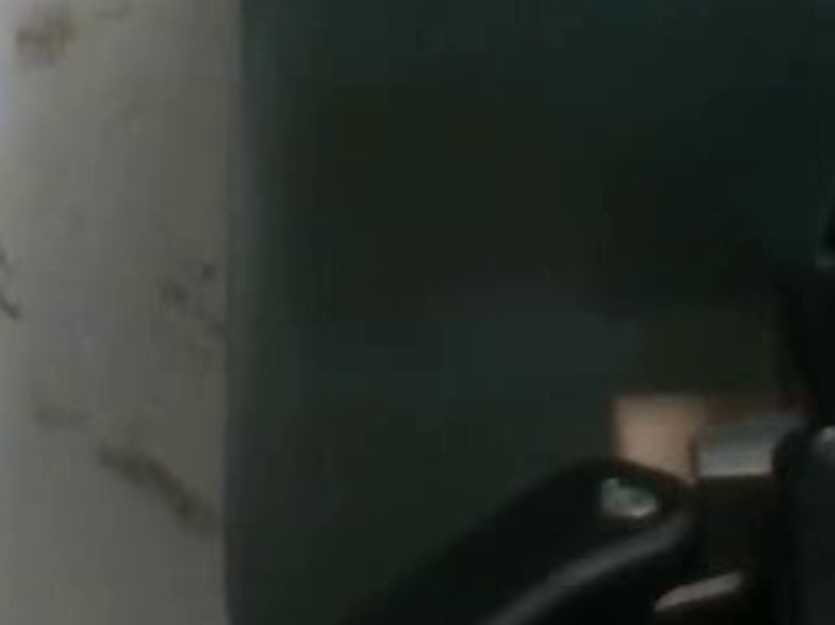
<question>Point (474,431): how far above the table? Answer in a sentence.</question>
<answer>Its height is 0.068 meters.</answer>
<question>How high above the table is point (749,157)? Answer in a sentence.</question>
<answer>It's 0.121 meters up.</answer>
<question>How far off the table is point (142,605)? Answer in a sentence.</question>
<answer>Its height is 0.000 meters.</answer>
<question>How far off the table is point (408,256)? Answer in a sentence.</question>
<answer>It's 0.104 meters up.</answer>
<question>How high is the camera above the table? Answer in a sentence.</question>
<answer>The camera is at 0.274 meters.</answer>
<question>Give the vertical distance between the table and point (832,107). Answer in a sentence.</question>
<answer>Its height is 0.129 meters.</answer>
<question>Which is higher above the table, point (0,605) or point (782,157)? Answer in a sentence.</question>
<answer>It's point (782,157).</answer>
